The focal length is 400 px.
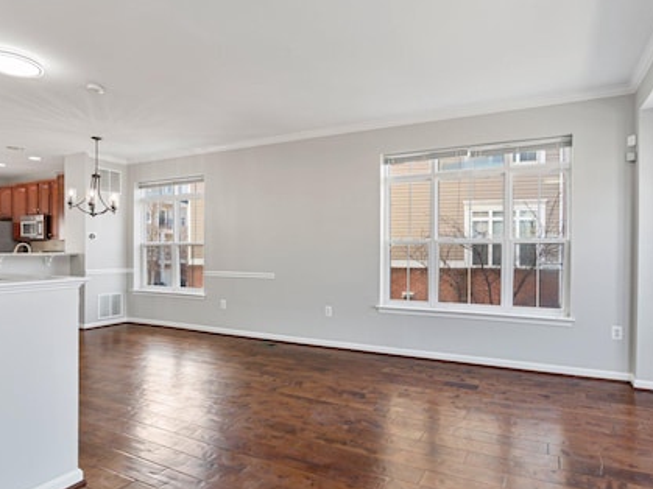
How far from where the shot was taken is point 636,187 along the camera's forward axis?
125 inches

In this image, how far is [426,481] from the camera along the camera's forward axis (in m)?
2.09

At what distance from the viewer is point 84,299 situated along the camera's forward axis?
6.20 m

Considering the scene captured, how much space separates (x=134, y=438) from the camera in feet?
8.93

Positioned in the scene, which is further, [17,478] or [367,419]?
[367,419]

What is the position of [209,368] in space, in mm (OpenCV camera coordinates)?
(-1133, 1222, 4191)

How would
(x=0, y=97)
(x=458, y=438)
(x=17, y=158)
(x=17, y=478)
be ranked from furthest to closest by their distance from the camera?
(x=17, y=158)
(x=0, y=97)
(x=458, y=438)
(x=17, y=478)

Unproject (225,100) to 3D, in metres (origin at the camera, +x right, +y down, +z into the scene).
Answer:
(-0.95, -1.39, 3.92)

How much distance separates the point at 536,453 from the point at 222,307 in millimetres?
4398

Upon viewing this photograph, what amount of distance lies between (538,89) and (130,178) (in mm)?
6052

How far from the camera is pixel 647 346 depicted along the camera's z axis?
10.4 ft

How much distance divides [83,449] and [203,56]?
268 cm

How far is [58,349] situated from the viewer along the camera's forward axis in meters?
2.17

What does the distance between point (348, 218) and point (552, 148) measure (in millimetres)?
2264

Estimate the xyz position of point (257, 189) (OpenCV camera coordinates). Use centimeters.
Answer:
(-87, -74, 539)

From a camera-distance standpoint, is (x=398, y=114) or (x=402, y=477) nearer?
(x=402, y=477)

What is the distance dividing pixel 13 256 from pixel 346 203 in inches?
174

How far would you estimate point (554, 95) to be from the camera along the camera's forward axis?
3.48 meters

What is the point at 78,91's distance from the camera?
12.2 feet

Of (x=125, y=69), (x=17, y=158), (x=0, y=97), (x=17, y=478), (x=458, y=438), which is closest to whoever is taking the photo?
(x=17, y=478)

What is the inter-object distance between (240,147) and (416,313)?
3.20 meters

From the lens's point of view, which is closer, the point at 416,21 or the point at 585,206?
the point at 416,21

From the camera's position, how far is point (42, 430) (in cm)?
211
